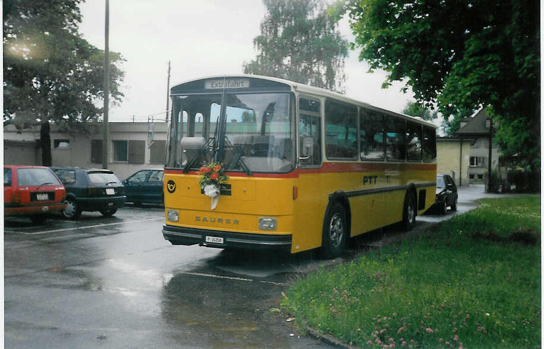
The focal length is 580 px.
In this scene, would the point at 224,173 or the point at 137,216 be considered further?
the point at 137,216

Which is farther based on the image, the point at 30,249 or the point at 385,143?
the point at 385,143

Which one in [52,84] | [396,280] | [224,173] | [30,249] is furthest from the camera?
[52,84]

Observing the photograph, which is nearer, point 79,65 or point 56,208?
point 56,208

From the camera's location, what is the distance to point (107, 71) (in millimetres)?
22516

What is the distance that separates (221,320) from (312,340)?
118 centimetres

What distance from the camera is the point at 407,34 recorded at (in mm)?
13047

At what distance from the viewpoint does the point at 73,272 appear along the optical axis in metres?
8.66

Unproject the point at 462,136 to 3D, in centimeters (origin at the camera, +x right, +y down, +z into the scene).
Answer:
(2096, -417, 6350)

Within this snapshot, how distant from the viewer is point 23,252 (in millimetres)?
10445

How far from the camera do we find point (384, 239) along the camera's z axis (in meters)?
12.9

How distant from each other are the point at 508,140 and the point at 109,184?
11.0m

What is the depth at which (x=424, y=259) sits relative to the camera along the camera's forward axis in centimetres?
897

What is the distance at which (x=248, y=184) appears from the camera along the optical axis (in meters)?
8.70

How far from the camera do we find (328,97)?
9.77 m

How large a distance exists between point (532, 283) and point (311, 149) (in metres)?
3.63

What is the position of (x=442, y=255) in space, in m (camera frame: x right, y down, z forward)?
(2.78, 1.33, 9.41)

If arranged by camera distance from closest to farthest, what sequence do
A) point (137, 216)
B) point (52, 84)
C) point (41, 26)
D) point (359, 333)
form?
point (359, 333) → point (137, 216) → point (41, 26) → point (52, 84)

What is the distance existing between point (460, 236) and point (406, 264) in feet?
13.8

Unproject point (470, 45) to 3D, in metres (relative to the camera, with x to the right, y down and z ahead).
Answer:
(3.92, -2.55, 11.38)

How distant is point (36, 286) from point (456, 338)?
5.46 meters

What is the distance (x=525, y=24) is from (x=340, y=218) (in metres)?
4.72

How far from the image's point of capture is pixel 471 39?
11430 mm
